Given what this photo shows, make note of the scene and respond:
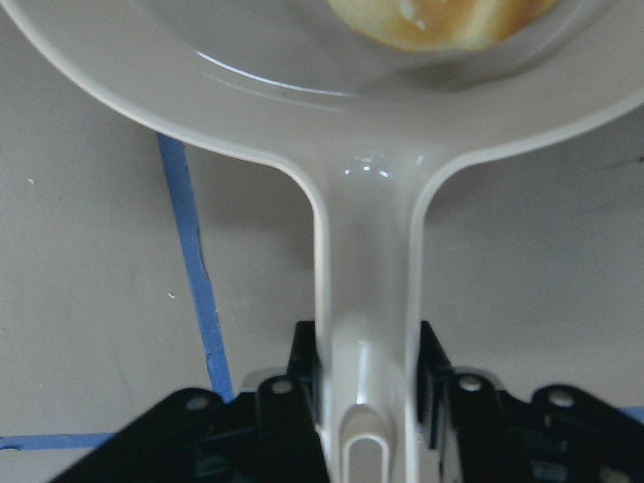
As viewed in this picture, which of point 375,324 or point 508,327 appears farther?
point 508,327

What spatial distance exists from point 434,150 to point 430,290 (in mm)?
92

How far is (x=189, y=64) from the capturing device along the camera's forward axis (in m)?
0.171

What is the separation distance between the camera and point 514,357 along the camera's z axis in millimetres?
233

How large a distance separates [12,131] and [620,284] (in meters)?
0.271

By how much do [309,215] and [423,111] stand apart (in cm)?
6.4

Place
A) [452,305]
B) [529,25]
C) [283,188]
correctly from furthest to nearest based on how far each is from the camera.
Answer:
[452,305] > [283,188] > [529,25]

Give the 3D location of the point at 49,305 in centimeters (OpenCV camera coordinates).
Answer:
(-13.2, 3.1, 22.0)

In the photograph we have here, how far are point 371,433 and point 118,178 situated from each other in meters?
0.142

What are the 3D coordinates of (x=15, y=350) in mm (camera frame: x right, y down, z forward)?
(-155, 55, 230)

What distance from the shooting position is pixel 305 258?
0.693 feet

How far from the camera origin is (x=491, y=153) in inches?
5.15

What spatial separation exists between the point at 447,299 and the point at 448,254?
0.023 m

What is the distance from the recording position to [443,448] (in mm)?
107

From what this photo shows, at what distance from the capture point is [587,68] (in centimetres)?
14.8

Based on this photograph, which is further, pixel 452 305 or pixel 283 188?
pixel 452 305

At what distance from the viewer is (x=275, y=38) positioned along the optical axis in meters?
0.173

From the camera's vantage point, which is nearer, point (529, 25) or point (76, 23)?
point (76, 23)

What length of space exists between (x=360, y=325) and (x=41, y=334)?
0.167m

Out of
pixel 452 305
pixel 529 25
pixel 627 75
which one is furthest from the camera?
pixel 452 305

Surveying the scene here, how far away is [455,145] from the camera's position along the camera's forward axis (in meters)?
0.140

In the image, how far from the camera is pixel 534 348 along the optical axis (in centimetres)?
23.1

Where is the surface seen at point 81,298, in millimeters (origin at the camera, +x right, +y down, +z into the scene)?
(-116, 27, 219)
